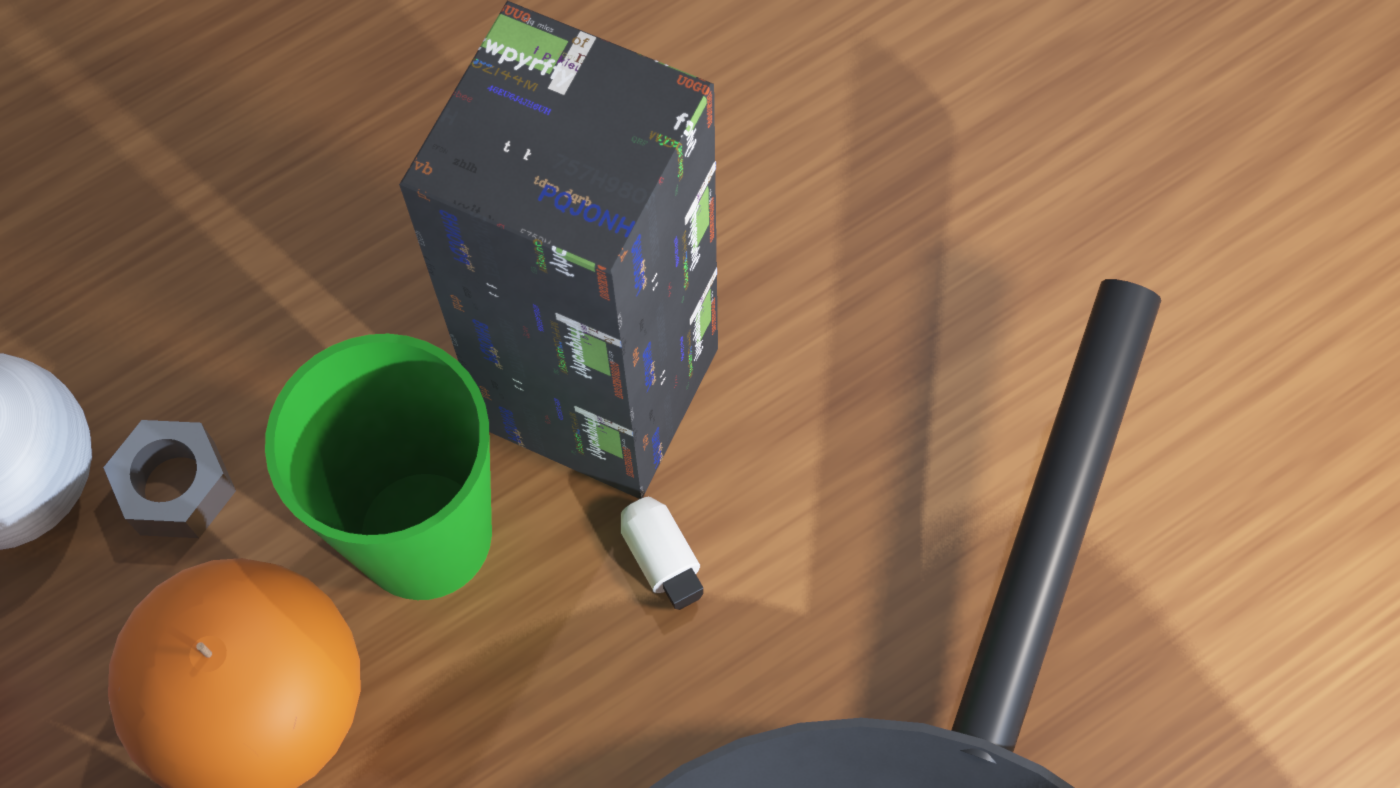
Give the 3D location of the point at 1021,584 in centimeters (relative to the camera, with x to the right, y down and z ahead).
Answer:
(10.9, 6.5, 67.2)

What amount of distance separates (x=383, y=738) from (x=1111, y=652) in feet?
0.867

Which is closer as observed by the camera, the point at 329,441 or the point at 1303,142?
the point at 329,441

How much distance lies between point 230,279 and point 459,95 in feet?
0.772

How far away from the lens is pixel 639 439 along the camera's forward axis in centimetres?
68.9

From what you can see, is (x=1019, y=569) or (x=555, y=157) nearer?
(x=555, y=157)

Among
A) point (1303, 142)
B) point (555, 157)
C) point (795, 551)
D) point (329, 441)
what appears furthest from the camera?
point (1303, 142)

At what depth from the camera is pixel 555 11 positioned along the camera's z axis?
2.691 feet

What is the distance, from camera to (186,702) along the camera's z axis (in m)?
0.639

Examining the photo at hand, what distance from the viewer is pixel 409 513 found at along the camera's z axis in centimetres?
73.7

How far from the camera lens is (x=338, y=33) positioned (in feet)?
2.683

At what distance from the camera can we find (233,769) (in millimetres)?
645

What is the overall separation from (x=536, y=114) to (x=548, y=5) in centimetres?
26.1

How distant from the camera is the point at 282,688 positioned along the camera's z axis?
0.645 meters

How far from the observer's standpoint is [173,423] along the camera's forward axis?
734 mm

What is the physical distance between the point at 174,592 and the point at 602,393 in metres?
0.157

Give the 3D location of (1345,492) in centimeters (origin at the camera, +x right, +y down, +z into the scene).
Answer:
(24.1, 3.7, 73.9)

